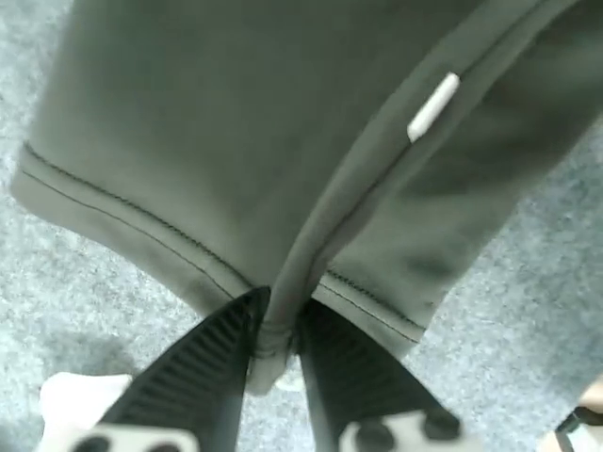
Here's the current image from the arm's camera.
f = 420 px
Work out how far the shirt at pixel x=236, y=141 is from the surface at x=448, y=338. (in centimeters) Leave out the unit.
12.5

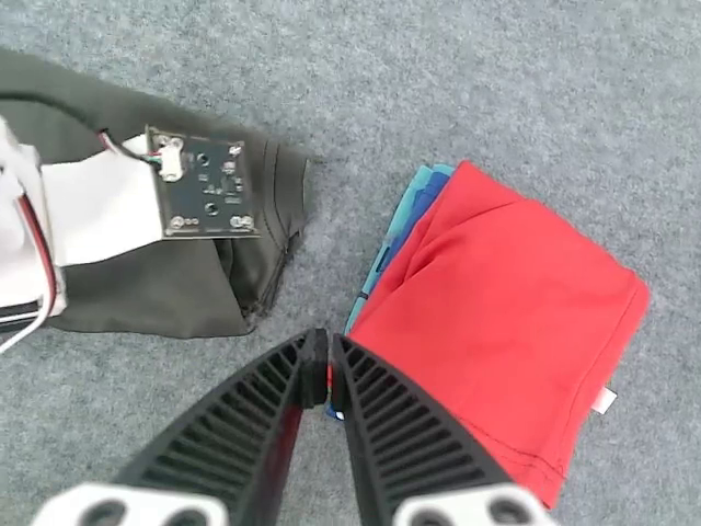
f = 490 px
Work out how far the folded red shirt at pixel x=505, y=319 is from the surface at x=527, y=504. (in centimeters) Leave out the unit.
22.6

